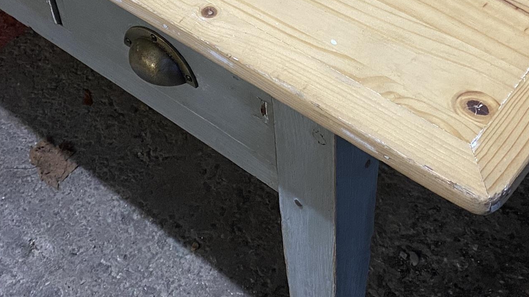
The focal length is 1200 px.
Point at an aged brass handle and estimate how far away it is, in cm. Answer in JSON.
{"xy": [157, 59], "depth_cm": 102.2}
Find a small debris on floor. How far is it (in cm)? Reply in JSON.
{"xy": [52, 162], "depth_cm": 165.3}
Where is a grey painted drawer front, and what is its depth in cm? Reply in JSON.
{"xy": [184, 103], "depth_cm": 107.9}
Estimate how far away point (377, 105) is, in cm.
85.5
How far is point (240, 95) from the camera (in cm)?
100.8
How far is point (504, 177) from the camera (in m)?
0.816
